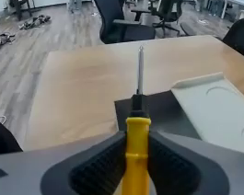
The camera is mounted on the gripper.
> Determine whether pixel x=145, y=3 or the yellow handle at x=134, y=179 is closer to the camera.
yellow handle at x=134, y=179
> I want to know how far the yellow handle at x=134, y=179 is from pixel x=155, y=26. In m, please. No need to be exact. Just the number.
2.87
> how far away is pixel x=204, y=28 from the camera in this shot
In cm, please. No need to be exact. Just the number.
265
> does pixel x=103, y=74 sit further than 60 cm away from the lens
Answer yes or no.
No
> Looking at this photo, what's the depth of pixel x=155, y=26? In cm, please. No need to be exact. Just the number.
248
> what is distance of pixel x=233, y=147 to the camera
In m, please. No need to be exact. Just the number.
0.18
